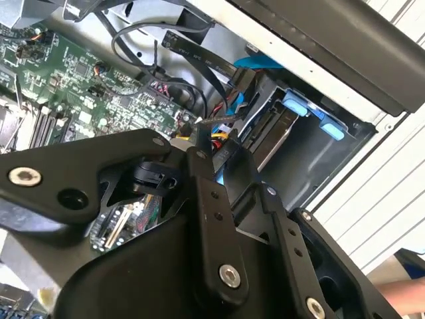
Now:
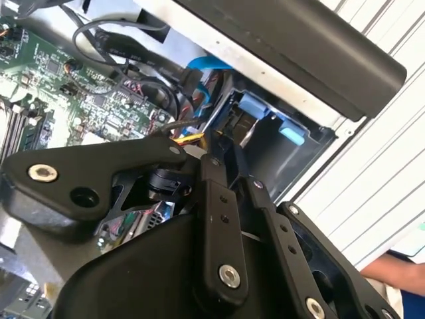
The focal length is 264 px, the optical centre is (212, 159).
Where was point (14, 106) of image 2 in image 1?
[43, 107]
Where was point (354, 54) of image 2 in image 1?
[398, 53]
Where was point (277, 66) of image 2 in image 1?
[325, 65]
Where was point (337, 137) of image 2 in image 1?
[376, 131]
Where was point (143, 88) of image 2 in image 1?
[169, 89]
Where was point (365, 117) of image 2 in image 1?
[405, 113]
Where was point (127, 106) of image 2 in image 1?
[153, 107]
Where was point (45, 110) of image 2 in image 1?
[71, 111]
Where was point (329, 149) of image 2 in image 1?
[368, 143]
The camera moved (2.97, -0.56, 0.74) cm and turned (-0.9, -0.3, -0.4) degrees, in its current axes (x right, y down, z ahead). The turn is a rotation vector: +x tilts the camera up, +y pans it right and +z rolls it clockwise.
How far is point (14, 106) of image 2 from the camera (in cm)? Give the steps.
Same point in image 1: (43, 107)
Lens distortion: small
Corrected for the turn = (43, 107) rotated by (0.9, 0.3, 0.4) degrees = (45, 102)
Parallax in x = 45 - 14 = 31 px
Pixels from centre = 45 - 212 = -167 px
Depth = (focal length · move right - pixels from centre · move ahead) / parallax = (264 · 2.97 - (-167) · 0.74) / 31 = (784.08 - (-123.58)) / 31 = 907.66 / 31 = 29.3 cm
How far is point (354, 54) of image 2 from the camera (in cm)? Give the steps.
Same point in image 1: (398, 53)
Lens distortion: small
Corrected for the turn = (398, 53) rotated by (0.9, 0.3, 0.4) degrees = (402, 49)
Parallax in x = 402 - 354 = 48 px
Pixels from centre = 402 - 212 = 190 px
Depth = (focal length · move right - pixels from centre · move ahead) / parallax = (264 · 2.97 - 190 · 0.74) / 48 = (784.08 - 140.6) / 48 = 643.48 / 48 = 13.4 cm
